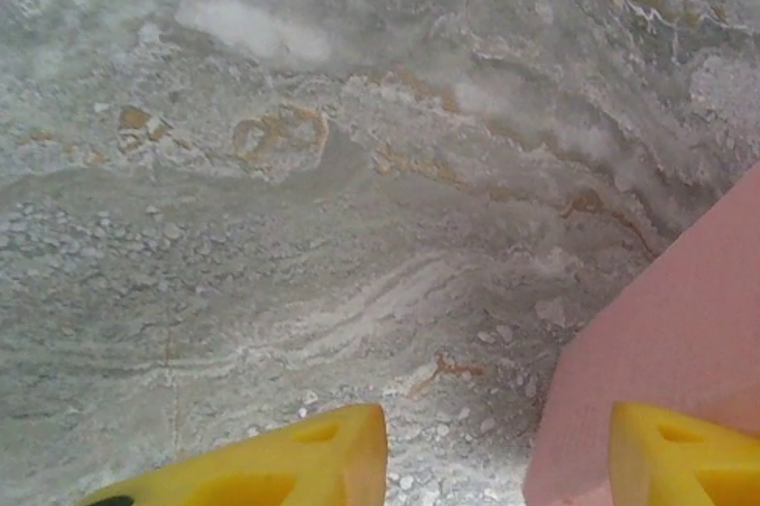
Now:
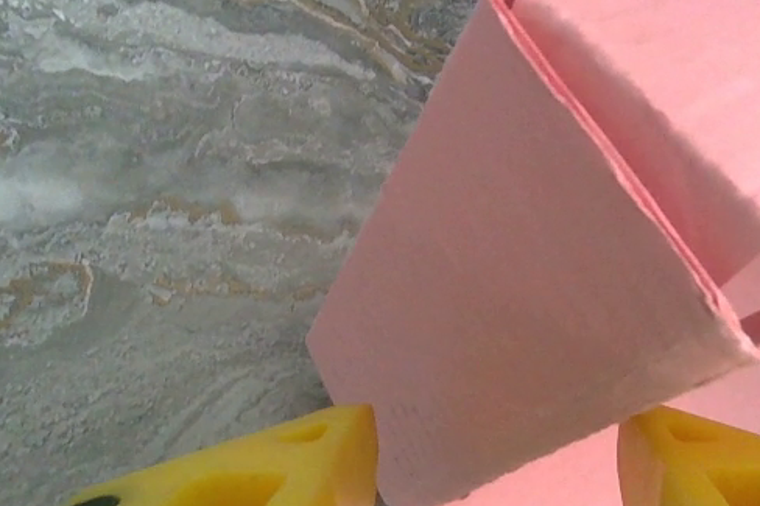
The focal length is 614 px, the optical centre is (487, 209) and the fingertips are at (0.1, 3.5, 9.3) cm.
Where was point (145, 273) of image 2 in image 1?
[371, 139]
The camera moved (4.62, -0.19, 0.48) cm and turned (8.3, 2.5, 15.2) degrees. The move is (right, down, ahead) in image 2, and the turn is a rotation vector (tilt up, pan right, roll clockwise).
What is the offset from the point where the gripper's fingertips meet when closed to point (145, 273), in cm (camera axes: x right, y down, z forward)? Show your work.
Same point in image 1: (371, 139)
Lens distortion: small
With the camera's turn undone = (371, 139) rotated by (-8.3, -2.5, -15.2) degrees = (341, 264)
Disparity in x = 341 - 145 = 196 px
Pixels from centre = 341 - 487 = -146 px
Depth = (focal length * move right - pixels from centre * move ahead) / disparity = (614 * 4.62 - (-146) * 0.48) / 196 = (2836.68 - (-70.08)) / 196 = 2906.76 / 196 = 14.8 cm
Right of the camera = (x - centre x) * depth / focal length = (145 - 487) * 14.8 / 614 = -8.2 cm
Down from the camera = (y - centre y) * depth / focal length = (273 - 209) * 14.8 / 614 = 1.5 cm
From the fingertips = (right, down, depth) - fingertips = (-8.2, 1.5, 14.8) - (0.1, 3.5, 9.3) = (-8.3, -2.0, 5.5) cm
Between the fingers? no
